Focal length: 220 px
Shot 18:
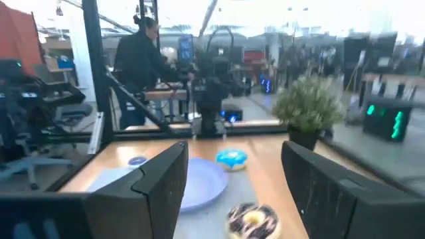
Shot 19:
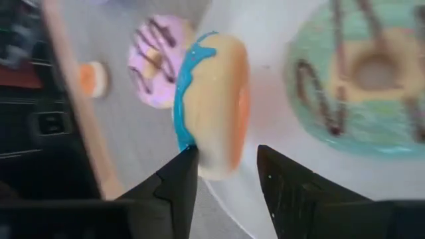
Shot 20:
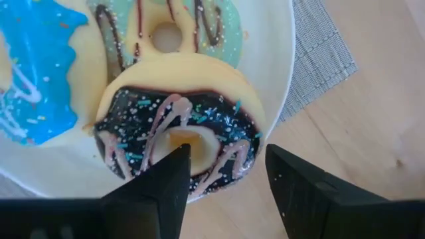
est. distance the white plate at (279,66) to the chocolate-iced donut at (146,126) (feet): 0.3
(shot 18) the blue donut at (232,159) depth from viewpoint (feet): 1.8
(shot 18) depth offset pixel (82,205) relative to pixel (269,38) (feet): -14.1
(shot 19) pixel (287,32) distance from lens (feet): 0.5
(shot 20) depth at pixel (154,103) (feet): 0.3
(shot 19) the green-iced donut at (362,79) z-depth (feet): 0.3
